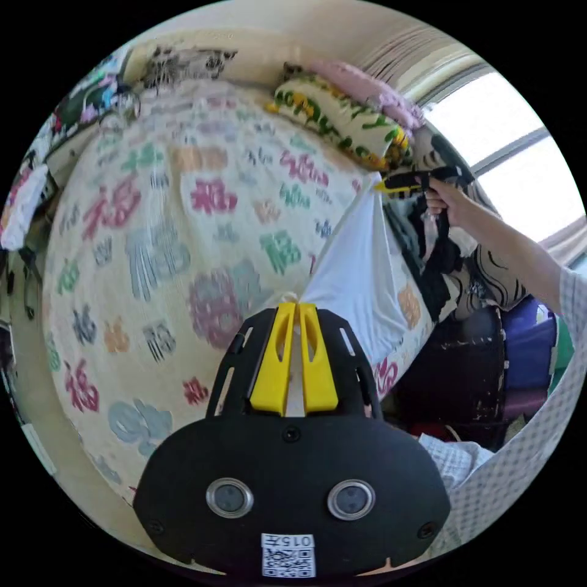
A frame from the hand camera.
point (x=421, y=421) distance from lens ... 30.6 inches
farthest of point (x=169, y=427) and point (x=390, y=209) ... Point (x=390, y=209)
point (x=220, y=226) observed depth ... 14.2 inches
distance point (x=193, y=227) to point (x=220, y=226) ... 2.5 inches
